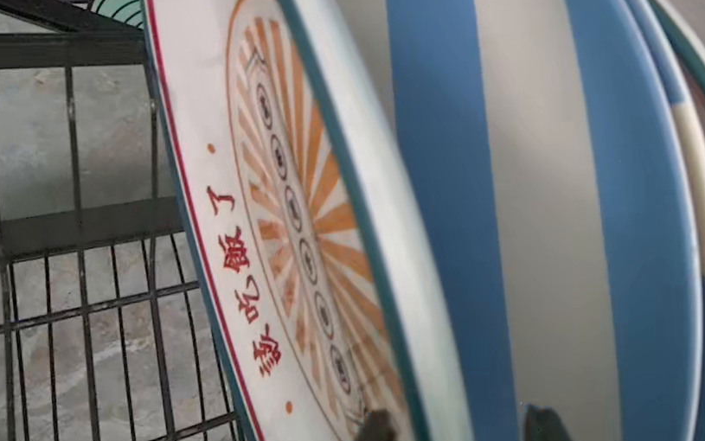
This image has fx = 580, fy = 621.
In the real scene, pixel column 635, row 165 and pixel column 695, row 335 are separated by 2.8 centimeters, point to point.
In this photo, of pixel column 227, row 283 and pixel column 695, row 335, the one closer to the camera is pixel column 695, row 335.
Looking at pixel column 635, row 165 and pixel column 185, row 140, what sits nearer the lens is pixel column 635, row 165.
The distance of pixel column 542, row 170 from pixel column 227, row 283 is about 13.1 centimeters.
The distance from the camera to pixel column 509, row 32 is 11.5 centimeters.
